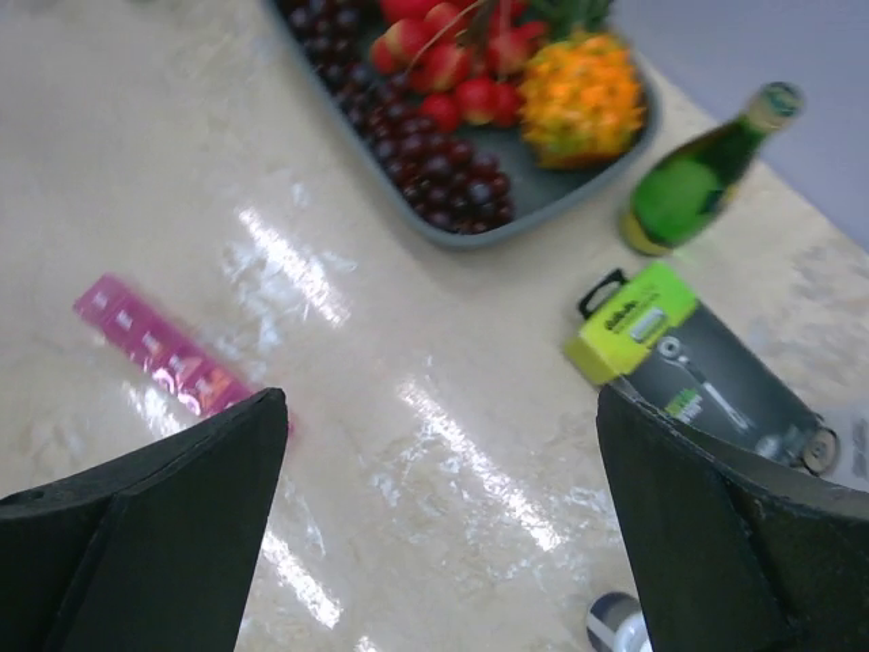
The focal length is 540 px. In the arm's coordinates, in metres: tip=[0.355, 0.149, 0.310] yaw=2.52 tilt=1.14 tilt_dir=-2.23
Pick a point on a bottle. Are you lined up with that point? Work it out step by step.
Bottle: at (689, 186)
Spot straight below the gripper: (417, 451)
Error right in the picture ≈ 0.200 m
Error up in the picture ≈ 0.188 m
Picture right, in the arm's axes = (cos(yaw), sin(yaw)) = (cos(2.52), sin(2.52)) = (-0.813, 0.582)
Picture up, in the arm's axes = (-sin(yaw), cos(yaw)) = (-0.582, -0.813)
Move = error right × picture right + error up × picture up = 0.200 × (-0.813, 0.582) + 0.188 × (-0.582, -0.813) = (-0.272, -0.036) m
New position = tip + move = (0.355, 0.149) + (-0.272, -0.036) = (0.083, 0.113) m
Distance to move = √((-0.272)² + (-0.036)²) = 0.274 m
Lined up (within 0.02 m)? 0.274 ≥ 0.02, so no
